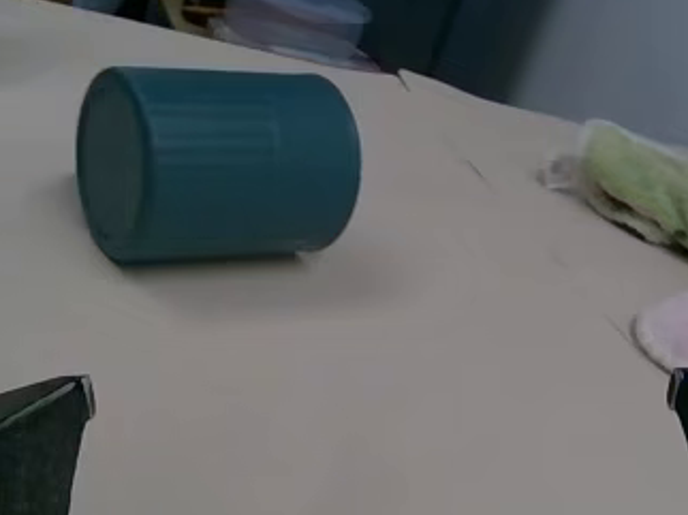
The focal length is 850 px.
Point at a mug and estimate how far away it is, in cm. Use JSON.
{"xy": [219, 167], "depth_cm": 31.8}
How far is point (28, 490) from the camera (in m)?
0.082
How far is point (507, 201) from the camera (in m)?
0.566
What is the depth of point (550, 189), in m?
0.619
